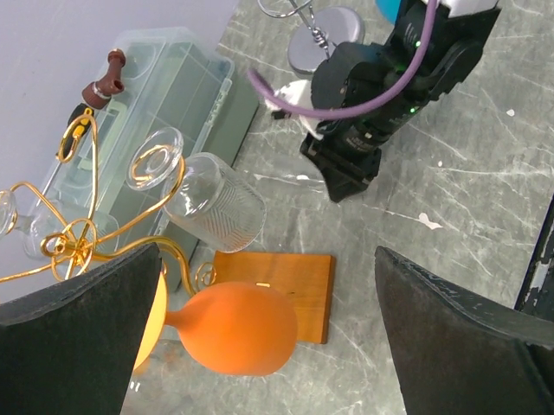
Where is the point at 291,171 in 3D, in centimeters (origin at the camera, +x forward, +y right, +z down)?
(63.1, 2.4, -6.0)

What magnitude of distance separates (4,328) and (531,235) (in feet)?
1.62

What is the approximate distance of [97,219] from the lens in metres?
0.53

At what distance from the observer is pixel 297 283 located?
21.10 inches

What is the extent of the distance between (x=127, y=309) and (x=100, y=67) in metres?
0.69

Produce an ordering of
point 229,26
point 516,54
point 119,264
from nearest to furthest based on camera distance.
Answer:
point 119,264 → point 516,54 → point 229,26

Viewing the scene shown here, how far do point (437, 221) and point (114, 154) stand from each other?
46.1 centimetres

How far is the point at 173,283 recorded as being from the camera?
657mm

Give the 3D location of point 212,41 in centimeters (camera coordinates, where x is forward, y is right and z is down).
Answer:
(85.1, -14.7, -37.9)

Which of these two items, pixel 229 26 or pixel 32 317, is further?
pixel 229 26

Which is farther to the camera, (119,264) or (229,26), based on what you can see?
(229,26)

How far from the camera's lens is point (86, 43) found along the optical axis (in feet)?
2.14

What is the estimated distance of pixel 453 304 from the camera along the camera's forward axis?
3.42 inches

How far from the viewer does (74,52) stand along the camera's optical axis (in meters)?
0.64

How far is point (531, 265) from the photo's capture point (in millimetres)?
413

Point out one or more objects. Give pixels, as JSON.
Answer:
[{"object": "ribbed clear glass", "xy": [213, 207]}, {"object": "orange glass", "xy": [235, 328]}]

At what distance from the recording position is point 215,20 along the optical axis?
0.84 meters

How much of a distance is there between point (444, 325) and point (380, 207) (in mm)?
459
